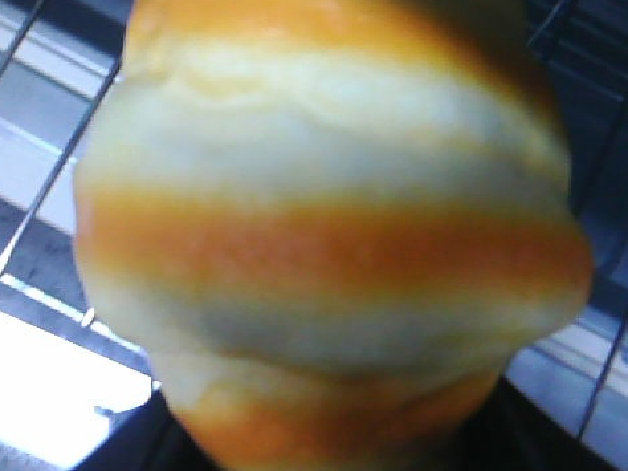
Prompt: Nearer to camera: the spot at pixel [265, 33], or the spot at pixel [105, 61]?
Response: the spot at pixel [265, 33]

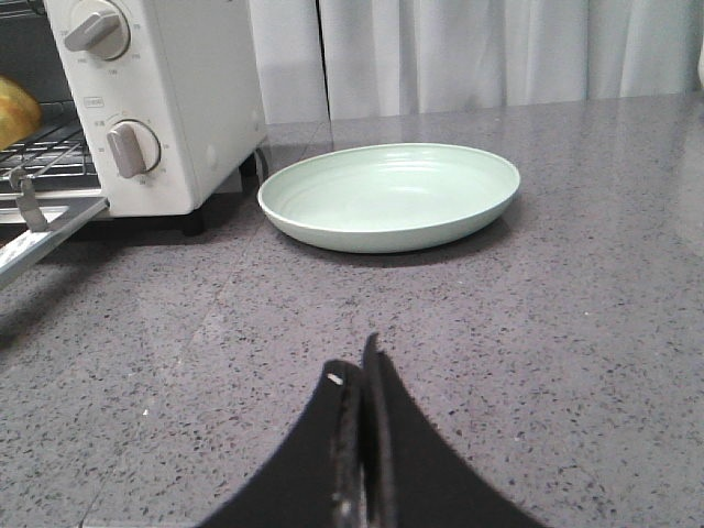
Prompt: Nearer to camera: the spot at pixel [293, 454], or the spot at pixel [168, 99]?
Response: the spot at pixel [293, 454]

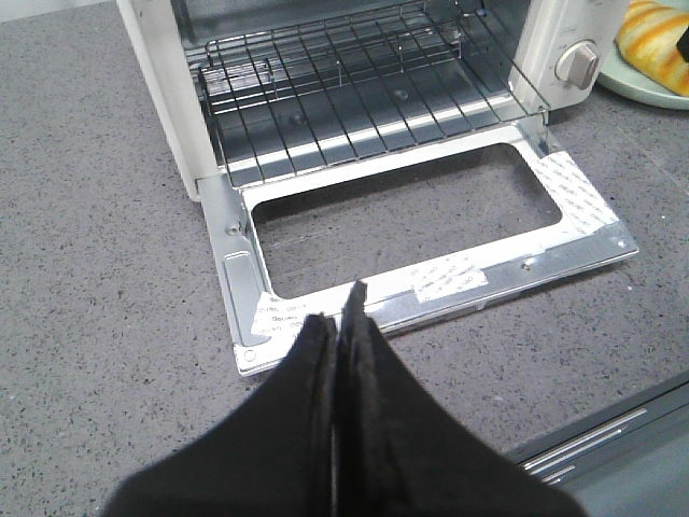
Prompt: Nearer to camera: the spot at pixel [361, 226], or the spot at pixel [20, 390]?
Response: the spot at pixel [20, 390]

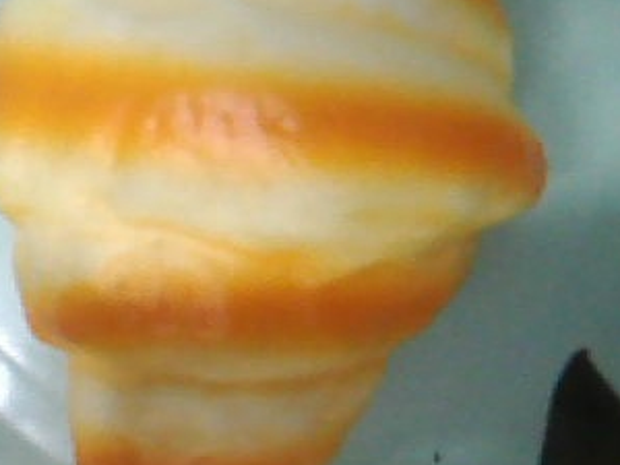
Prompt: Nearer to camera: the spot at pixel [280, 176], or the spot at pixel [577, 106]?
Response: the spot at pixel [280, 176]

